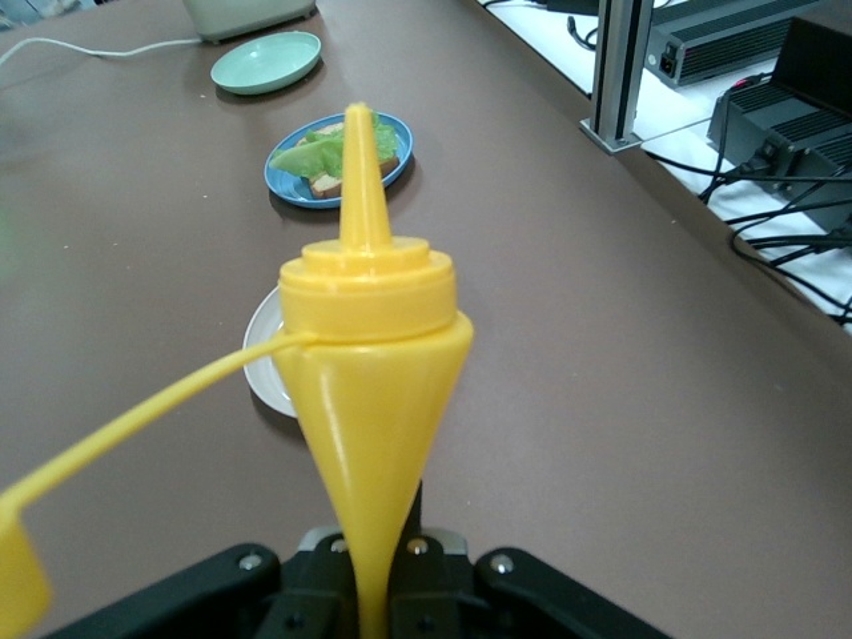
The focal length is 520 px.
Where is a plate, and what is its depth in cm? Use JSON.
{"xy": [268, 63], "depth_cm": 91.1}
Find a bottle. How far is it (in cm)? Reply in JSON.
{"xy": [370, 385], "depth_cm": 9.8}
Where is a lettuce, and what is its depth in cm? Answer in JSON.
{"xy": [317, 156], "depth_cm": 64.1}
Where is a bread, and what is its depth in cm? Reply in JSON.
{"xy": [324, 185], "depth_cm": 63.8}
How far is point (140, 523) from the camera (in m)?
0.421
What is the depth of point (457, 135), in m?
0.702
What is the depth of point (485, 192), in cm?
61.5
